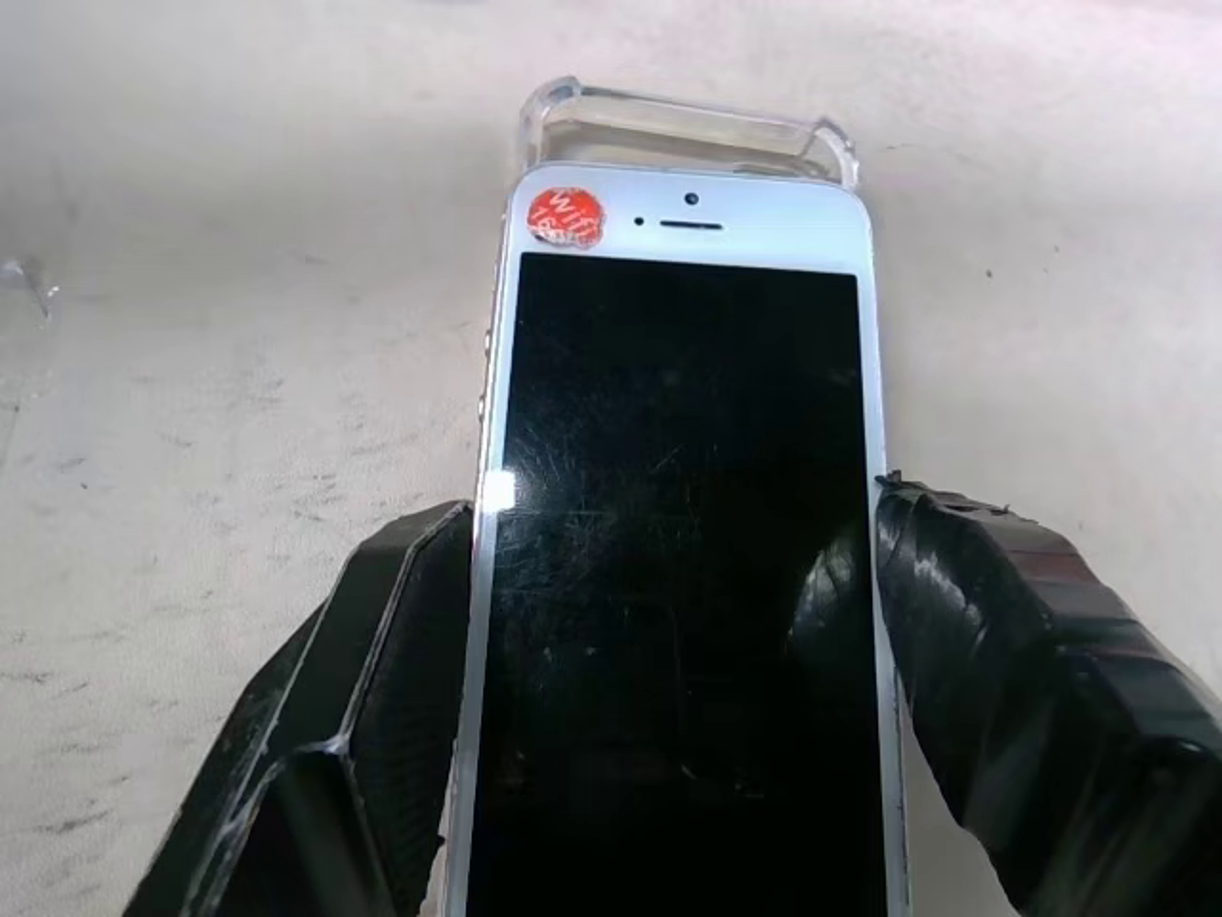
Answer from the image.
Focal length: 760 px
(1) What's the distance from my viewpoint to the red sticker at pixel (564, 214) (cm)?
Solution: About 11.1 cm
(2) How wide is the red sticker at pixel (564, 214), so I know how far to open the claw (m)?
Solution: About 0.011 m
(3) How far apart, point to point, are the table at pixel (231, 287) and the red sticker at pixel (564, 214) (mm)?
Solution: About 52 mm
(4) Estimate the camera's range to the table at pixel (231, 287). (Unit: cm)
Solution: About 11.4 cm
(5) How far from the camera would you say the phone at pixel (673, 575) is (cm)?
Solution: About 9.7 cm
